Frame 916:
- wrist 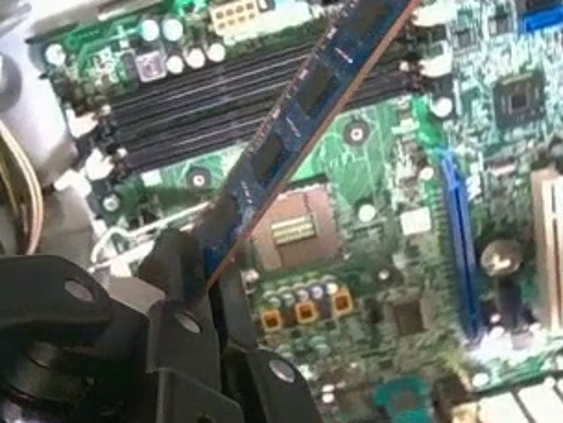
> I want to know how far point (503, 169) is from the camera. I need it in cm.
36.4
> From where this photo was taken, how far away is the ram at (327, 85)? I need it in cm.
14.5
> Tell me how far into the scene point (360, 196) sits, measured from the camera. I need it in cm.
36.2
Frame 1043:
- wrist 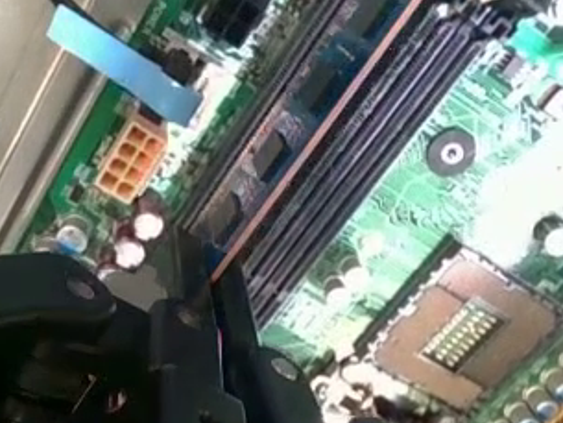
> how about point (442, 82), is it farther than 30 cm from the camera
No
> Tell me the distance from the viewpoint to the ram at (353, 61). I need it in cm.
16.7
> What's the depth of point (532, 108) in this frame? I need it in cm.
18.9
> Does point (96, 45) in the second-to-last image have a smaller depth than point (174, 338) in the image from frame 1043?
No
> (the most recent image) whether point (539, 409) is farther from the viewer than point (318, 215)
Yes
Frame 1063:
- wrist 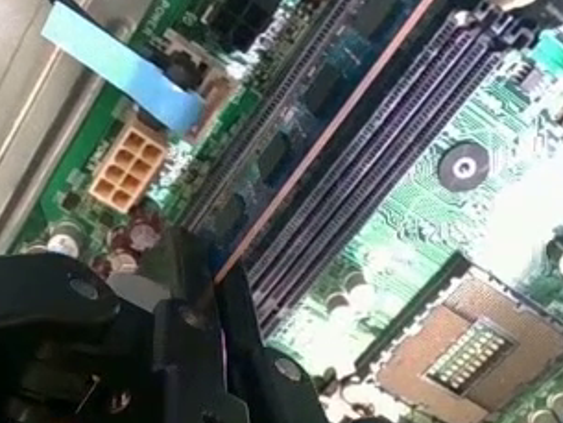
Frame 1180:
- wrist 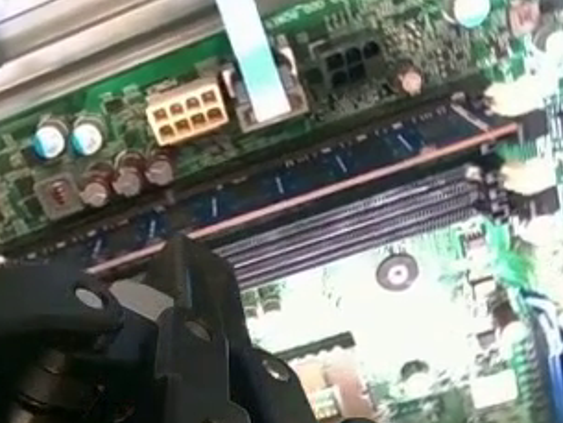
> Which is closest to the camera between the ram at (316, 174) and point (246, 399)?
point (246, 399)
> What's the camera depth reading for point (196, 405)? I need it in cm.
9.2
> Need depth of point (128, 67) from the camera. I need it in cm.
18.8
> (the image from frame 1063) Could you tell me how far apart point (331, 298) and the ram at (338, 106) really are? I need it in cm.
5.2
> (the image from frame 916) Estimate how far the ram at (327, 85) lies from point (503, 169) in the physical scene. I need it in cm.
23.8
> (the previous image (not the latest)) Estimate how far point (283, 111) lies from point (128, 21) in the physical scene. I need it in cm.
4.1
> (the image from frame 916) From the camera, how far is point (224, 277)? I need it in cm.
14.5
